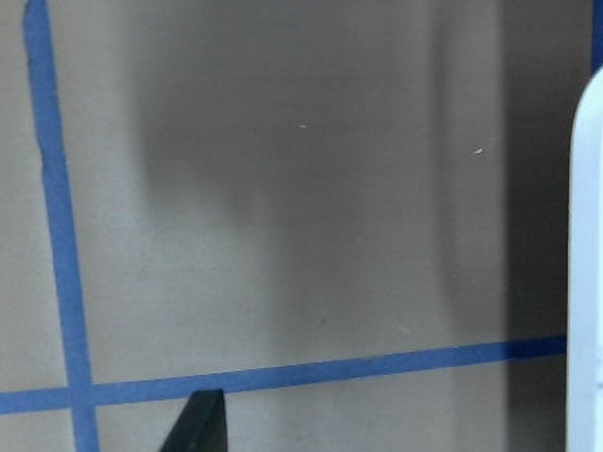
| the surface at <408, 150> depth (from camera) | 28.2 centimeters |
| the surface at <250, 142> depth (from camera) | 27.6 centimeters |
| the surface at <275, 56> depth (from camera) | 26.8 centimeters |
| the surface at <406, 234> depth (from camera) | 29.1 centimeters |
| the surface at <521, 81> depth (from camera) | 27.9 centimeters |
